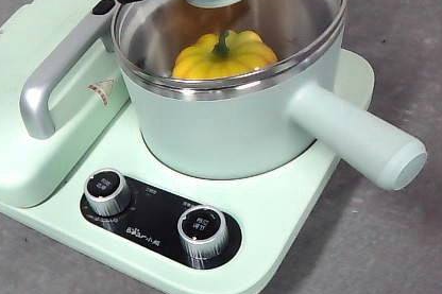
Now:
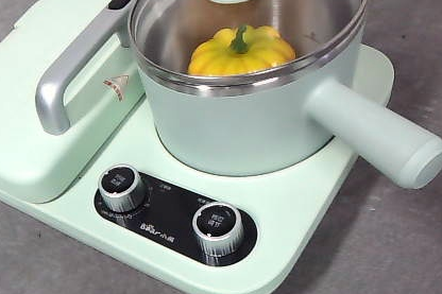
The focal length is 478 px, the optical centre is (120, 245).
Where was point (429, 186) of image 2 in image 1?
[410, 187]
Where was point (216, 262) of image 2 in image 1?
[201, 265]
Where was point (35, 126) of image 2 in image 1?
[20, 131]
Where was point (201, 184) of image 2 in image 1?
[186, 187]
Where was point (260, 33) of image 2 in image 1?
[243, 38]
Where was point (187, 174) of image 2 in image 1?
[172, 178]
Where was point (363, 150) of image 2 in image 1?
[345, 152]
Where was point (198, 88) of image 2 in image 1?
[181, 92]
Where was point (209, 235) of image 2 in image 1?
[195, 238]
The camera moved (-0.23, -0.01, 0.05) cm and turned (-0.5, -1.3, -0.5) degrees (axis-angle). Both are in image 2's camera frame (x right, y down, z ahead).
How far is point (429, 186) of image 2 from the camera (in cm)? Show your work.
In image 1: (410, 187)
Lens distortion: small
Without the rotation = (410, 187) rotated by (0.5, 1.3, 0.5) degrees = (426, 185)
Shift in x = 426 - 429 = -3 px, too small to triangulate
Estimated depth: about 37.5 cm
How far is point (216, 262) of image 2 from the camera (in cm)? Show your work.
In image 1: (201, 265)
Lens distortion: small
Without the rotation = (201, 265) rotated by (0.5, 1.3, 0.5) degrees = (212, 262)
Shift in x = 212 - 216 = -4 px, too small to triangulate
Estimated depth: about 32.5 cm
